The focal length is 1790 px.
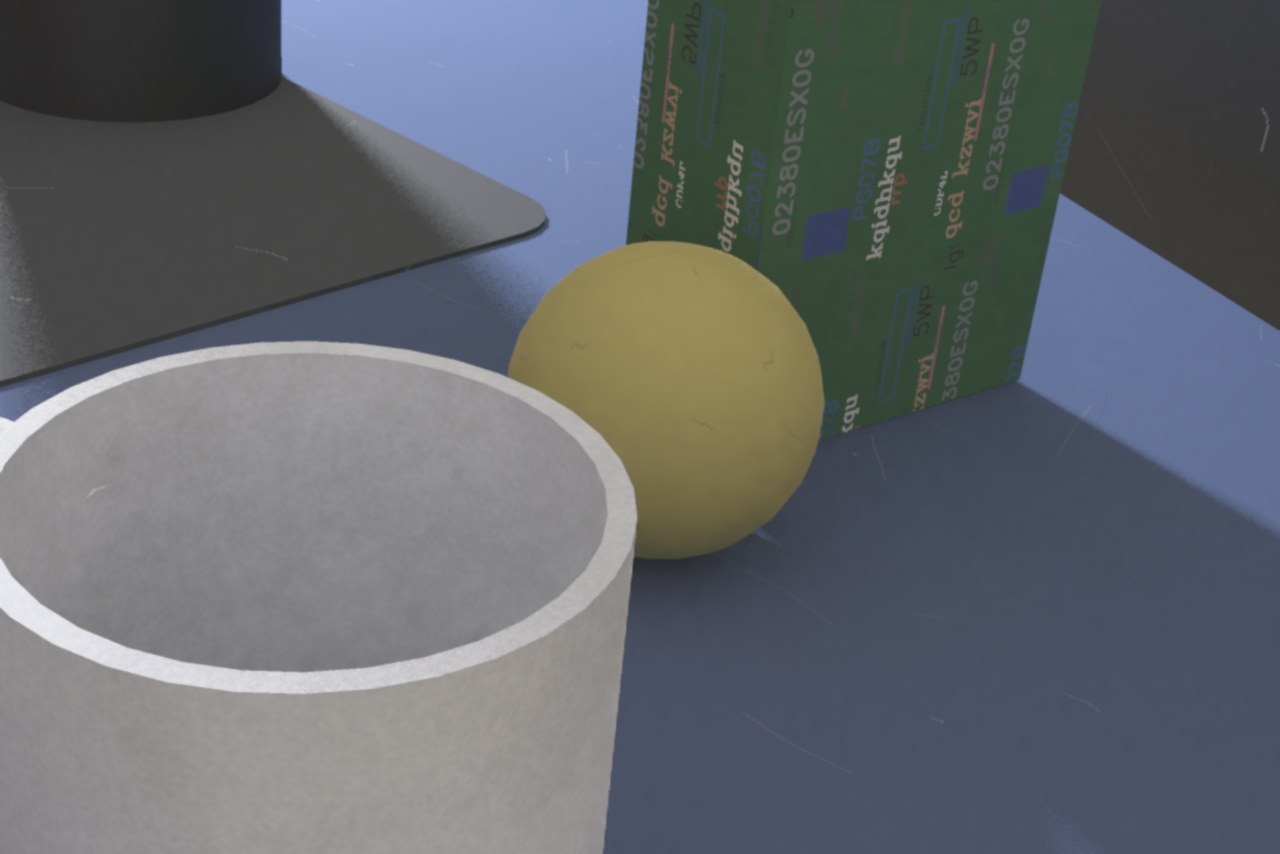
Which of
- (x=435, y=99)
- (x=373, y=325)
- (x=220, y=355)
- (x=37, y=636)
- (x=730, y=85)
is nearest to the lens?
(x=37, y=636)

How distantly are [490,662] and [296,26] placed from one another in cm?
46.6

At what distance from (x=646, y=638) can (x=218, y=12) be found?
26.7 centimetres

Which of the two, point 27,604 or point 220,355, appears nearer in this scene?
point 27,604

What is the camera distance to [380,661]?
22.9cm

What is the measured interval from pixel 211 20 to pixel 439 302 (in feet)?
0.439

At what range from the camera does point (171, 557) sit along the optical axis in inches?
8.38

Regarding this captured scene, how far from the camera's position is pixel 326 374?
0.686ft

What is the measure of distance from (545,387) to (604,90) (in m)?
0.276

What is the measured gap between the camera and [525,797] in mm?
171

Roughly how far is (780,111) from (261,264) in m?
0.152

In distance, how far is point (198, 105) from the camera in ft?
1.639

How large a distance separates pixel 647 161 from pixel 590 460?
174mm

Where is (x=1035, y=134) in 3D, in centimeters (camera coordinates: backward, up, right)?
(-36.8, 6.0, 8.1)

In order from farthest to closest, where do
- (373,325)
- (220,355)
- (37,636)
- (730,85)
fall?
(373,325) → (730,85) → (220,355) → (37,636)

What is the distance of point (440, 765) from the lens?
161mm

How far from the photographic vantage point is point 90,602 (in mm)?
205

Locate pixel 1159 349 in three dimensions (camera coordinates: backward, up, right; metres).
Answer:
(-0.426, 0.018, 0.124)

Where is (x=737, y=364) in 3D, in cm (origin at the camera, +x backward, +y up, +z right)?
(-29.5, 1.0, 1.6)

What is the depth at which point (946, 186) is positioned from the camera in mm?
358

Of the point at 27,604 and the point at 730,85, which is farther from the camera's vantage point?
the point at 730,85

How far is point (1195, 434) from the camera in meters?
0.389

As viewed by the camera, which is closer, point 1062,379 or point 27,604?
point 27,604
